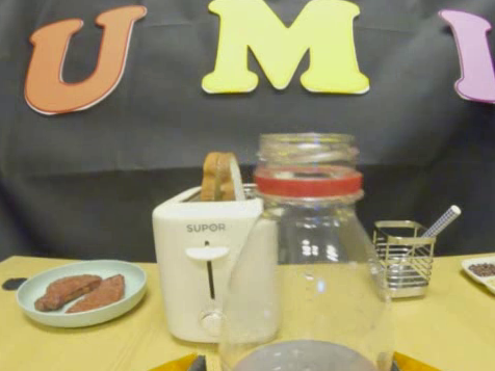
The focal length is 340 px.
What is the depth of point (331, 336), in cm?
9.7
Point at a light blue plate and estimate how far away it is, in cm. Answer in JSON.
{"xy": [56, 319], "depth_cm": 33.3}
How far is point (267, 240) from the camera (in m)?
0.104
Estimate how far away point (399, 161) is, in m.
0.663
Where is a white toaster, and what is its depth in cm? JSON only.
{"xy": [200, 228], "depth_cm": 30.4}
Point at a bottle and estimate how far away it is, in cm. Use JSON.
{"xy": [306, 326], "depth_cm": 9.7}
